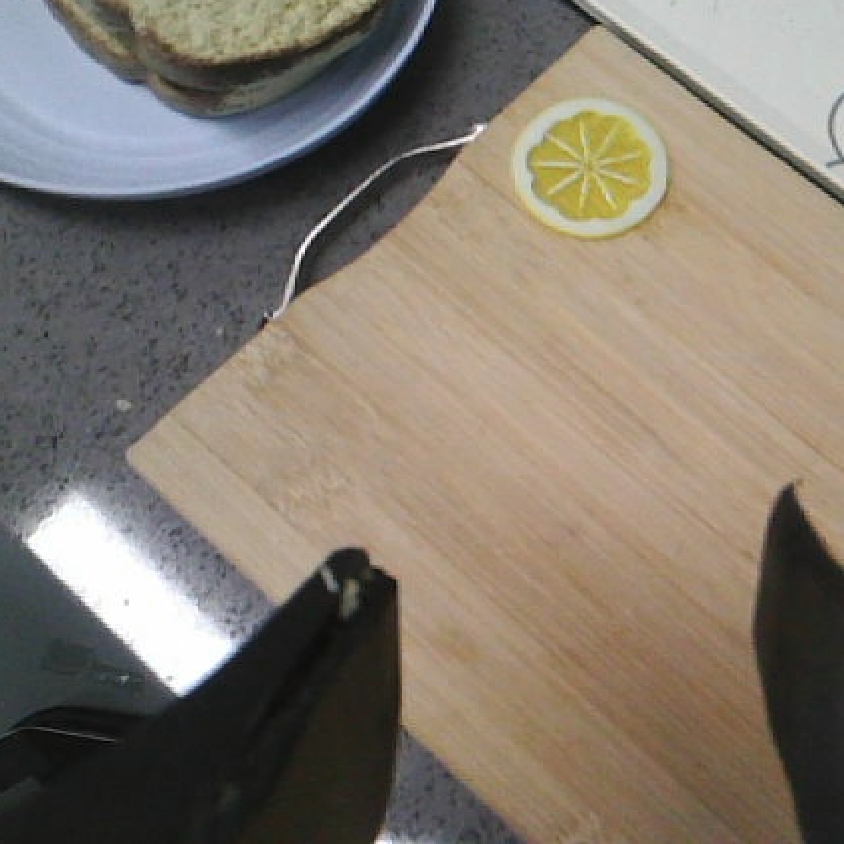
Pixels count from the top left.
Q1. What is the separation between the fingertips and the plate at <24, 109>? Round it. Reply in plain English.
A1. Distance from the fingertips to the plate at <24, 109>: 35 centimetres.

